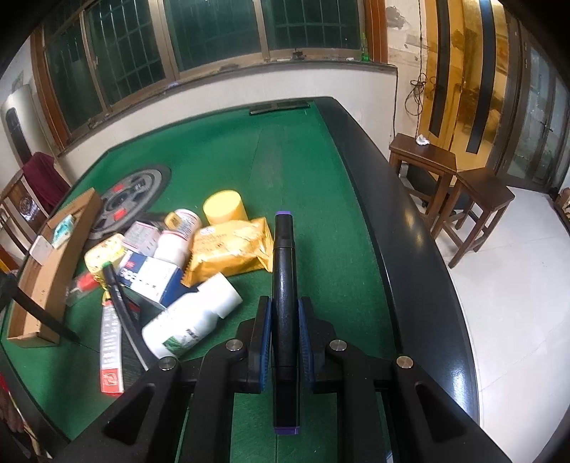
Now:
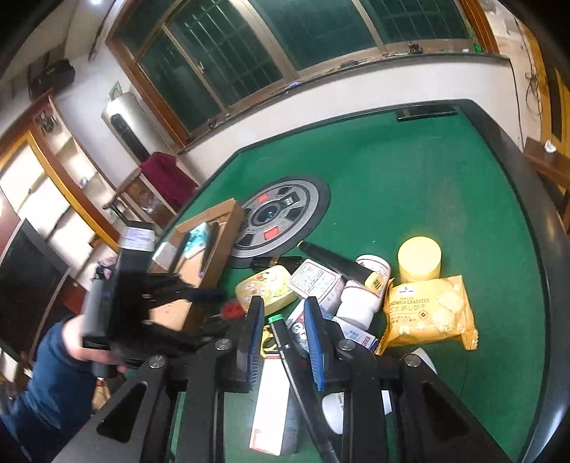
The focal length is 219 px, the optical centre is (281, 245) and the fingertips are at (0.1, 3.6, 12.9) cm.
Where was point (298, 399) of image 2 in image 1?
[125, 332]
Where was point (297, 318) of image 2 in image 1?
[124, 265]
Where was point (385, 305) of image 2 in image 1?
[191, 245]
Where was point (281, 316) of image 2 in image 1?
[110, 263]
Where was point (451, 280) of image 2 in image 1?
[253, 220]
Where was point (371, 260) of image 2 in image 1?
[182, 213]
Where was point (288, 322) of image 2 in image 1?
[117, 270]
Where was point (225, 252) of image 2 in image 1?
[83, 236]
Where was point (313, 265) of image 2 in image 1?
[139, 225]
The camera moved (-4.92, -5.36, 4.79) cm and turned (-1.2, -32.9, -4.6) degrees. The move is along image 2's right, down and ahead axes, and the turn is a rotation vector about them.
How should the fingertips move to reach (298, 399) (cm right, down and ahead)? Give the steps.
Match in image 1: (125, 332)
Lens distortion: too large to triangulate
Depth by eye ≈ 12.6 cm
Right of the camera ≈ 1.2 cm
Down from the camera ≈ 10.9 cm
From the fingertips = (right, down, depth) - fingertips = (1.2, 10.9, 12.6) - (0.1, 3.6, 12.9) = (1.1, 7.3, -0.3) cm
Between the fingers? no
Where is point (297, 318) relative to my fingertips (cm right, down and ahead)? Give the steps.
Match in image 1: (124, 265)
Lens distortion: large, but it has little effect on this depth
Without the rotation = (124, 265) rotated by (1.2, 32.9, 4.6) degrees = (270, 251)
Shift in y = 251 - 318 = -67 px
Pixels from centre = 251 - 245 = 6 px
Depth = (focal length * move down - pixels from centre * move ahead) / shift = (219 * (-5.36) - 6 * 4.79) / (-67) = (-1173.84 - 28.74) / (-67) = -1202.58 / (-67) = 17.9 cm
Right of the camera ≈ 1.4 cm
Down from the camera ≈ 6.2 cm
From the fingertips = (right, down, depth) - fingertips = (1.4, 6.2, 17.9) - (0.1, 3.6, 12.9) = (1.3, 2.6, 5.0) cm
Between the fingers? no
